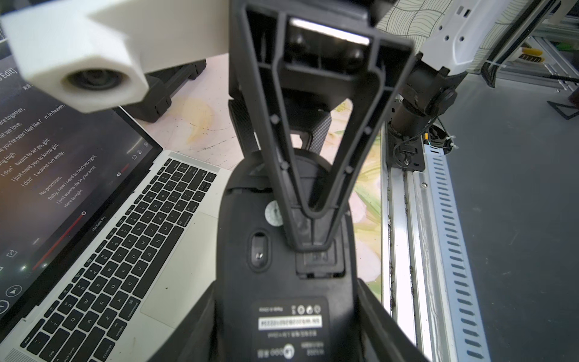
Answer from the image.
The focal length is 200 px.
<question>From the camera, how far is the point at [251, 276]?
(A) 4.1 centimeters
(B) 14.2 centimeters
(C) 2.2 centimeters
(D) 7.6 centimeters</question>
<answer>D</answer>
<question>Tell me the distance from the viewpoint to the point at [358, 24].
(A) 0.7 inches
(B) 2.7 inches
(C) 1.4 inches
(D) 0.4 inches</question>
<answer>B</answer>
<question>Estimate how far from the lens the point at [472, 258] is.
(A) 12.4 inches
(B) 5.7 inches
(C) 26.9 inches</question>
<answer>A</answer>
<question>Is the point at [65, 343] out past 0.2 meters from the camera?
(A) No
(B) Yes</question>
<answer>B</answer>
